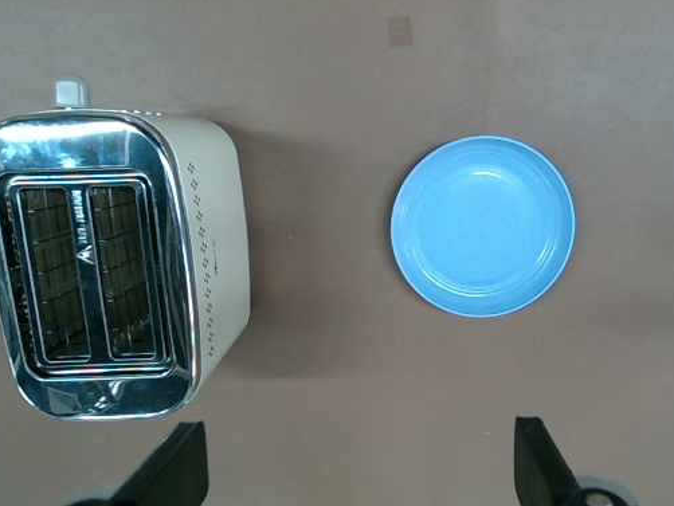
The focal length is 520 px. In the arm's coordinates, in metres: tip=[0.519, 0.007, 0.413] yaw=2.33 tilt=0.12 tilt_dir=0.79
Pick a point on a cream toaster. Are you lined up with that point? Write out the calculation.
Cream toaster: pixel (112, 262)
Going straight down, the gripper lands at: (387, 213)
Gap right in the image: about -0.215 m
Gap up in the image: about -0.007 m
Image right, in the arm's axes = (cos(yaw), sin(yaw)) = (cos(2.33), sin(2.33)) = (-0.688, 0.725)
Image up, in the arm's axes = (-sin(yaw), cos(yaw)) = (-0.725, -0.688)
Move = gap right * image right + gap up * image up = -0.215 * (-0.688, 0.725) + (-0.007) * (-0.725, -0.688) = (0.153, -0.151) m
New position = tip + move = (0.519, 0.007) + (0.153, -0.151) = (0.672, -0.144) m
Length of the move = sqrt(0.153^2 + (-0.151)^2) = 0.215 m
Lined up (within 0.02 m)? 0.215 >= 0.02, so no
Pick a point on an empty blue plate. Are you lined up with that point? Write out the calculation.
Empty blue plate: pixel (484, 224)
Going straight down, the gripper lands at: (387, 213)
Gap right in the image: about 0.106 m
Gap up in the image: about -0.014 m
Image right, in the arm's axes = (cos(yaw), sin(yaw)) = (cos(2.33), sin(2.33)) = (-0.688, 0.725)
Image up, in the arm's axes = (-sin(yaw), cos(yaw)) = (-0.725, -0.688)
Move = gap right * image right + gap up * image up = 0.106 * (-0.688, 0.725) + (-0.014) * (-0.725, -0.688) = (-0.063, 0.086) m
New position = tip + move = (0.519, 0.007) + (-0.063, 0.086) = (0.456, 0.093) m
Length of the move = sqrt((-0.063)^2 + 0.086^2) = 0.107 m
Lined up (within 0.02 m)? 0.107 >= 0.02, so no
